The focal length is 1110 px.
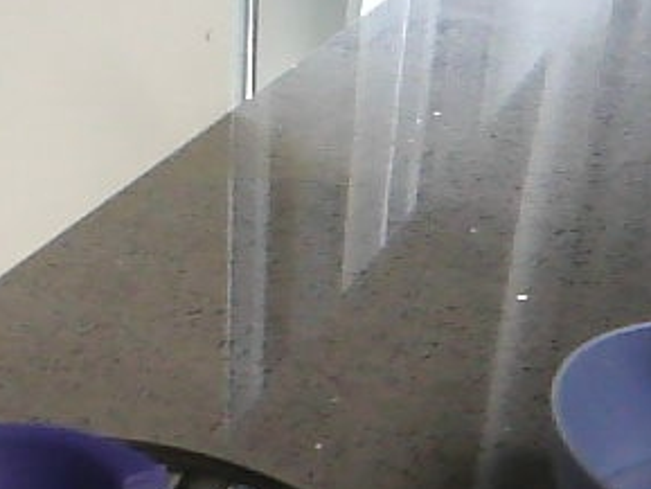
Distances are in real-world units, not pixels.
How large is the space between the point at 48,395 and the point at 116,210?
18.3 cm

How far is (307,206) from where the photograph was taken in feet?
2.20

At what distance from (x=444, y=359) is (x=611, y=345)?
105 mm

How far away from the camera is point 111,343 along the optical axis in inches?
20.78

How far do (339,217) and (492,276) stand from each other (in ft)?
0.33

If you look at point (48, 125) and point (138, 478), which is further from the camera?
point (48, 125)

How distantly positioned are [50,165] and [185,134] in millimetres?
153

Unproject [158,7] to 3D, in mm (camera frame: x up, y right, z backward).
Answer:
(142, -100, -665)

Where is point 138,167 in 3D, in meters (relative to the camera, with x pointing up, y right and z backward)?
(0.048, -0.116, -0.688)

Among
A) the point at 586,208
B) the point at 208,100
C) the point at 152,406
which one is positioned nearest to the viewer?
the point at 152,406

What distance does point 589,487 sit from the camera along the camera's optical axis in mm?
381

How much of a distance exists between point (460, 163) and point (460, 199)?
5.2 centimetres

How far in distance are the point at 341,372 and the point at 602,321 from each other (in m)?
0.14

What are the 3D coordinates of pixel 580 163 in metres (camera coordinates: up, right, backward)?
(0.051, 0.161, -0.747)

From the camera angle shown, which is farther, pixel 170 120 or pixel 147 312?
pixel 170 120

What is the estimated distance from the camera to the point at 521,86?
33.97 inches

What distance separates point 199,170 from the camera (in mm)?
703

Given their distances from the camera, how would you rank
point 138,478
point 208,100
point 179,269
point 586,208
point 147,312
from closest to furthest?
point 138,478 → point 147,312 → point 179,269 → point 586,208 → point 208,100

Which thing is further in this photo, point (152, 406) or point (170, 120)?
point (170, 120)

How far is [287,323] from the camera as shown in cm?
55.8

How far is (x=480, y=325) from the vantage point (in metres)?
0.57

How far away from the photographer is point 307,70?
2.869 feet

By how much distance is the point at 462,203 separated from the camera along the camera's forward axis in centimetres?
68.6
